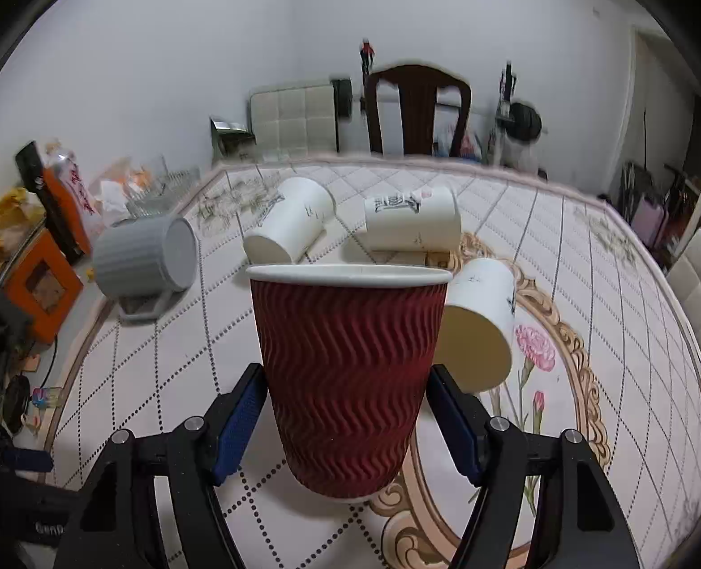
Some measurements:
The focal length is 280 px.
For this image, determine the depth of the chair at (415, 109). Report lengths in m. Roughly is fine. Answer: 0.90 m
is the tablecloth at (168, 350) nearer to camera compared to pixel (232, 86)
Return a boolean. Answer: true
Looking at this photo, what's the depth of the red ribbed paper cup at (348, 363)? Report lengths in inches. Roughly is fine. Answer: 3 in
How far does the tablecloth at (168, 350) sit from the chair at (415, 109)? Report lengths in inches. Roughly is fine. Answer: 43 in
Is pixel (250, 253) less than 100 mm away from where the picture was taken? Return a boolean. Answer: false
